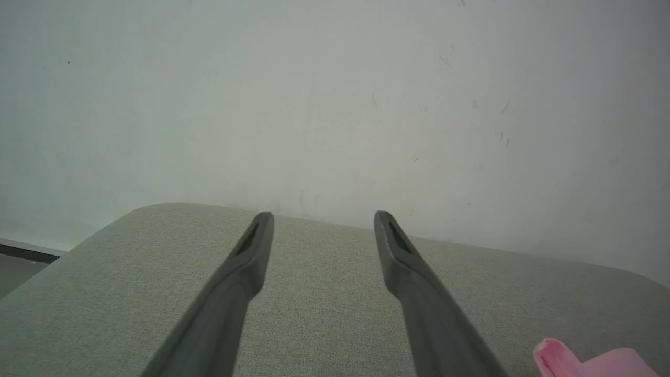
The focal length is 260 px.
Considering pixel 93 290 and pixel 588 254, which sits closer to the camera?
pixel 93 290

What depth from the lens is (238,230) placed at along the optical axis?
41.5 cm

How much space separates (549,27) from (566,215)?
0.429 meters

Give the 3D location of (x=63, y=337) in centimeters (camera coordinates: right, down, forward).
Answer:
(-24.9, 14.4, 22.3)

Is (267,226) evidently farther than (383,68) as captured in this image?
No

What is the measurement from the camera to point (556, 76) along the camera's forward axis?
48.5cm

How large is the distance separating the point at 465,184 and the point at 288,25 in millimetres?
498

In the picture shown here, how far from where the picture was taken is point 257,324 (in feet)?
0.840

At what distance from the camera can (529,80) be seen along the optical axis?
0.492m

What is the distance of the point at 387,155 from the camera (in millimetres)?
566

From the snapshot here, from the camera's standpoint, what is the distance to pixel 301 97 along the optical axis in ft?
1.728

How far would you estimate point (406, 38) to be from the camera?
1.562ft

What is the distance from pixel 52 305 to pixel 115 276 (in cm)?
6.0

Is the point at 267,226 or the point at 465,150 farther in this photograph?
the point at 465,150

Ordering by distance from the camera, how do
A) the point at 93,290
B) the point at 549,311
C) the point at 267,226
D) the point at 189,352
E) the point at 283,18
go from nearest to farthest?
the point at 189,352 → the point at 267,226 → the point at 93,290 → the point at 549,311 → the point at 283,18

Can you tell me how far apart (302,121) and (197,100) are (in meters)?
0.223

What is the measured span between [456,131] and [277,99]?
0.377m

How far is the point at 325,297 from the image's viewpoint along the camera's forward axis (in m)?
0.300

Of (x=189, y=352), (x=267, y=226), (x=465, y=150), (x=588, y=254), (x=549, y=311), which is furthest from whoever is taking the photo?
(x=588, y=254)

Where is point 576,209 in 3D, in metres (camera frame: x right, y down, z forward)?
(0.585, 0.063, 0.596)

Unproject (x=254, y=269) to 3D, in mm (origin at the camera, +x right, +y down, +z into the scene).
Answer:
(-24, 27, 79)

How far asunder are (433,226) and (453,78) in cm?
33.9

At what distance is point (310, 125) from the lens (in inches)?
21.58
